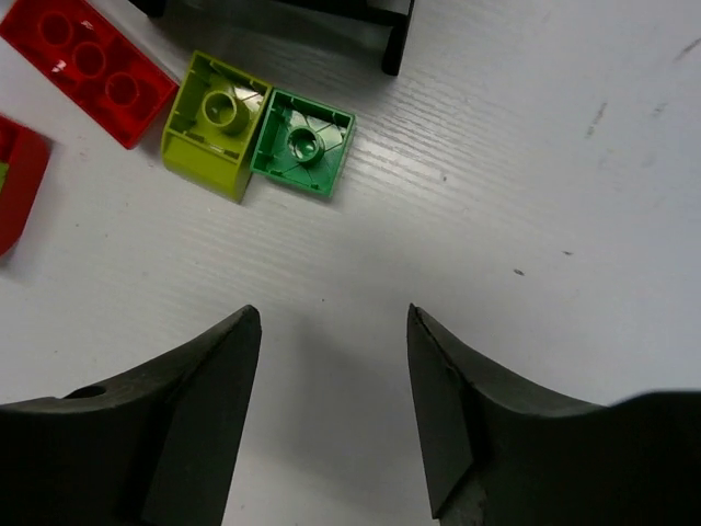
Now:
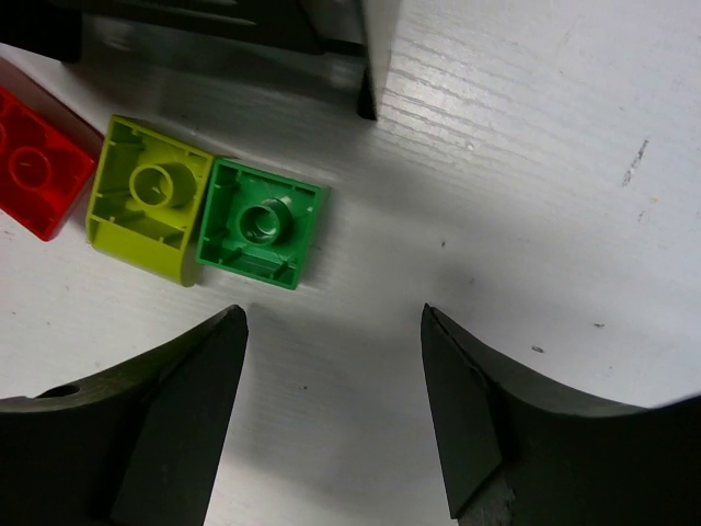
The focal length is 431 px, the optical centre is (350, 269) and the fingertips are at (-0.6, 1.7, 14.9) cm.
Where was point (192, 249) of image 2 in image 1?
[246, 163]
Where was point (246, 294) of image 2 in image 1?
[283, 211]
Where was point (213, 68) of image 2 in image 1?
[270, 28]
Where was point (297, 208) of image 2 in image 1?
[331, 138]
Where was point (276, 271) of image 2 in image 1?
[312, 185]
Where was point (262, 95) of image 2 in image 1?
[307, 52]
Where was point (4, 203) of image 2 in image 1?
[97, 114]
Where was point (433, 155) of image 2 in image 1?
[439, 106]
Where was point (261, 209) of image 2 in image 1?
[305, 132]
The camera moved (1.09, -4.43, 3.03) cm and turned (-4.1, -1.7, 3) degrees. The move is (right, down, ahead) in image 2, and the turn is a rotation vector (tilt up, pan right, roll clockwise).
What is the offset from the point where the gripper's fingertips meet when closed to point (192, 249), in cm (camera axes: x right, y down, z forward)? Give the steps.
In image 1: (246, 163)
Lens distortion: small
With the camera's turn undone = (246, 163) rotated by (4.1, 1.7, -3) degrees = (251, 136)
Shift in y = 136 − 249 = -113 px
Pixels from centre = 136 − 269 = -133 px
Depth = (focal length × move down − pixels from centre × move ahead) / shift = (431 × (-4.43) − (-133) × 3.03) / (-113) = (-1909.33 − (-402.99)) / (-113) = -1506.34 / (-113) = 13.3 cm
Right of the camera = (x − centre x) × depth / focal length = (192 − 350) × 13.3 / 431 = -4.9 cm
Down from the camera = (y − centre y) × depth / focal length = (249 − 269) × 13.3 / 431 = -0.6 cm
From the fingertips = (right, down, depth) − fingertips = (-4.9, -0.6, 13.3) − (-0.6, 1.7, 14.9) = (-4.3, -2.3, -1.6) cm
Would the fingertips close on that exact spot? no
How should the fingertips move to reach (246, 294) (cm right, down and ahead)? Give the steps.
In image 1: (283, 211)
Lens distortion: small
With the camera's turn undone = (283, 211) rotated by (4.1, 1.7, -3) degrees = (292, 183)
Shift in y = 183 − 294 = -111 px
Pixels from centre = 183 − 269 = -86 px
Depth = (focal length × move down − pixels from centre × move ahead) / shift = (431 × (-4.43) − (-86) × 3.03) / (-111) = (-1909.33 − (-260.58)) / (-111) = -1648.75 / (-111) = 14.9 cm
Right of the camera = (x − centre x) × depth / focal length = (246 − 350) × 14.9 / 431 = -3.6 cm
Down from the camera = (y − centre y) × depth / focal length = (294 − 269) × 14.9 / 431 = 0.9 cm
From the fingertips = (right, down, depth) − fingertips = (-3.6, 0.9, 14.9) − (-0.6, 1.7, 14.9) = (-3.0, -0.8, 0.0) cm
Would the fingertips close on that exact spot? maybe
